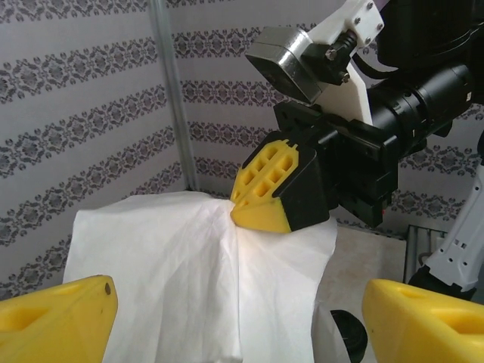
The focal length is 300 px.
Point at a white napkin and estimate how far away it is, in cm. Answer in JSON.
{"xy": [212, 290], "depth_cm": 15.2}
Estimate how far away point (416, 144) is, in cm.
21.8
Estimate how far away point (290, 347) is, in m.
0.173
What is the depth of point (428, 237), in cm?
75.3
